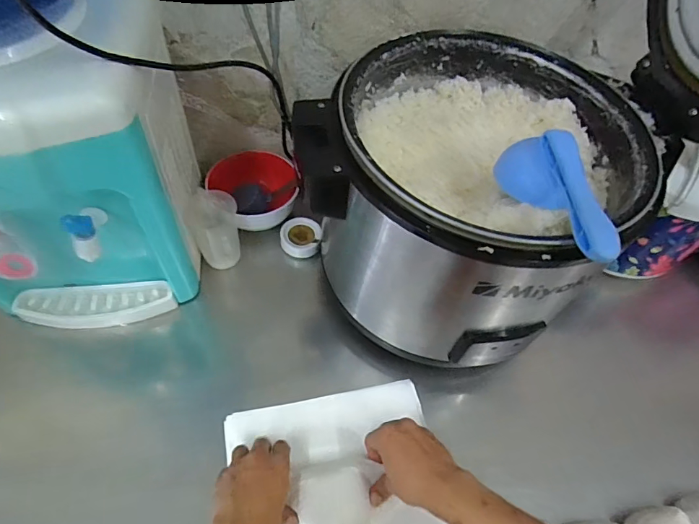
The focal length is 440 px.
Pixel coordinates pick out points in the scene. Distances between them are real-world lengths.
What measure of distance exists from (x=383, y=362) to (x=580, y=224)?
0.383 m

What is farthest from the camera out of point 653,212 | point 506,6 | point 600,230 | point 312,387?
point 312,387

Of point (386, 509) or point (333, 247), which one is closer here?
point (386, 509)

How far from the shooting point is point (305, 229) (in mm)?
747

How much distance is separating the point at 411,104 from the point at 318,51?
0.159 m

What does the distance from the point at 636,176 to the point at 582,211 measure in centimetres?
14.1

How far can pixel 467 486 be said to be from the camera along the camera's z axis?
0.427 metres

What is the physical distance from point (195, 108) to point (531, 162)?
510mm

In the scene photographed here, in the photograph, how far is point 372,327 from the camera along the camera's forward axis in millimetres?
646

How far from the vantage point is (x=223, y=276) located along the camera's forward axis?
0.730m

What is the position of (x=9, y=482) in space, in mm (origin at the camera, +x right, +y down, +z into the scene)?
(-420, 273, 545)

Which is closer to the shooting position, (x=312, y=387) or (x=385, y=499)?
(x=385, y=499)

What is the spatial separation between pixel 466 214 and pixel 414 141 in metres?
0.171

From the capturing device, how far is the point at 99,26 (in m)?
0.435

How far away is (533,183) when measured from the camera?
48.0 centimetres

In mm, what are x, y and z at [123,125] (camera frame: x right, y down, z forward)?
(-212, -128, 414)

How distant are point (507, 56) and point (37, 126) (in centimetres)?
55.4

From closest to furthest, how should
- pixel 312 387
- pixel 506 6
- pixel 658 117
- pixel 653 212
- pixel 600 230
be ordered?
pixel 600 230, pixel 653 212, pixel 658 117, pixel 506 6, pixel 312 387

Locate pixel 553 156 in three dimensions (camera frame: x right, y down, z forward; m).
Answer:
(0.205, -0.105, 0.440)

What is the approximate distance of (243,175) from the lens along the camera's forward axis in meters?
0.746

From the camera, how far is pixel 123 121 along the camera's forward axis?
0.413 meters

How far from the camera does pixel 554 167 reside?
17.25 inches

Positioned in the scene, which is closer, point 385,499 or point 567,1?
point 385,499
